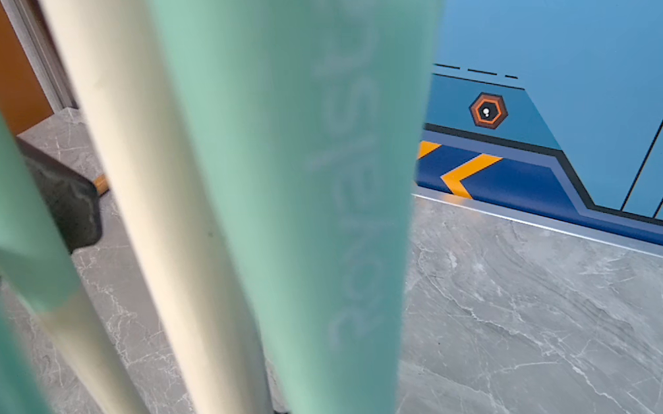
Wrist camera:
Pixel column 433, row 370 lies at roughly 16.1 in from the camera.
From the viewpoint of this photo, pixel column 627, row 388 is 15.1 in away.
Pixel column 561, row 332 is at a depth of 17.1 in.
